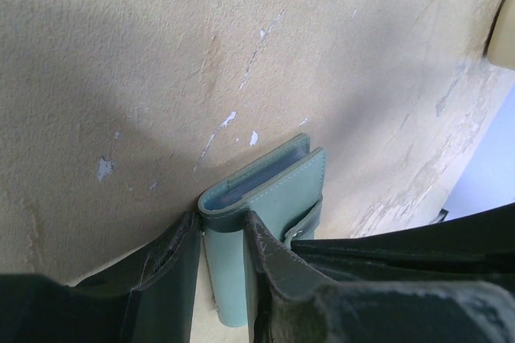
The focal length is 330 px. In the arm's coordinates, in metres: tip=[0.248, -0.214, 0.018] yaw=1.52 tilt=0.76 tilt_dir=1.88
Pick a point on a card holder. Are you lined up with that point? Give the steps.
Card holder: at (275, 186)
Going straight down, the gripper lands at: (221, 218)
Error right in the picture ~ 0.028 m
Error up in the picture ~ 0.007 m
Picture right, in the arm's axes = (cos(yaw), sin(yaw)) = (cos(1.52), sin(1.52)) = (0.051, 0.999)
Picture up, in the arm's axes = (-sin(yaw), cos(yaw)) = (-0.999, 0.051)
Move = error right * picture right + error up * picture up = 0.028 * (0.051, 0.999) + 0.007 * (-0.999, 0.051) = (-0.006, 0.028) m
Goal = tip + move = (0.248, -0.214) + (-0.006, 0.028) = (0.242, -0.186) m
Distance to move = sqrt((-0.006)**2 + 0.028**2) = 0.029 m
Lined up (within 0.02 m)? 0.029 >= 0.02, so no
